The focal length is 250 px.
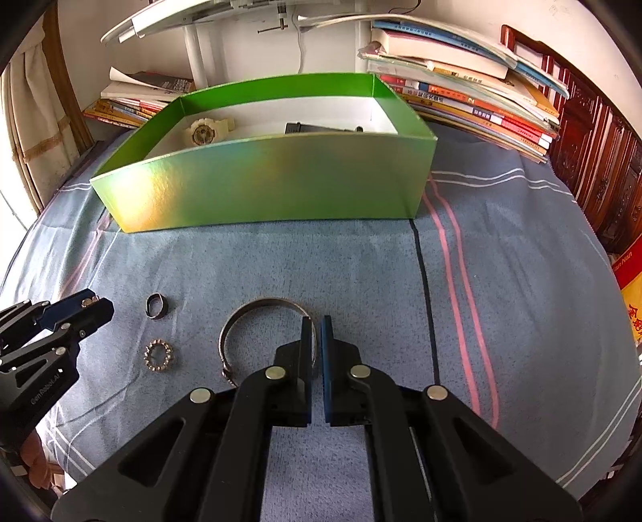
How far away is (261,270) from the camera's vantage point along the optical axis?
0.17 metres

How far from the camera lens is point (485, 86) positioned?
205 millimetres

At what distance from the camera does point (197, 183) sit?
6.07 inches

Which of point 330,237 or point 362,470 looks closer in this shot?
point 362,470

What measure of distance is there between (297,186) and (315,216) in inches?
1.25

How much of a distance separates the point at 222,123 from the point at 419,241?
0.912ft

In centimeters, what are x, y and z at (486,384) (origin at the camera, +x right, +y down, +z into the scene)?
(10.1, 7.4, 10.9)

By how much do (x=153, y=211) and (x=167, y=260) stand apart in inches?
1.76

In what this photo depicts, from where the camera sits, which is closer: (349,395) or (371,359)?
(349,395)

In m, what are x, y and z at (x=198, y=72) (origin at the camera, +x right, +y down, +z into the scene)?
(-0.256, -0.406, 0.368)

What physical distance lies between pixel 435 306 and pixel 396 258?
44 mm

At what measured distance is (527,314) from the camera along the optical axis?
131 millimetres

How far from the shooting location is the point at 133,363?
124 millimetres

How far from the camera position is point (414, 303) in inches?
5.74

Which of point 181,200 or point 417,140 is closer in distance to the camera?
point 417,140

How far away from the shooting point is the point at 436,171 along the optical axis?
0.23 meters

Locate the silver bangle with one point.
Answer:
(257,309)

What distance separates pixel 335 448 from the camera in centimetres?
9.8
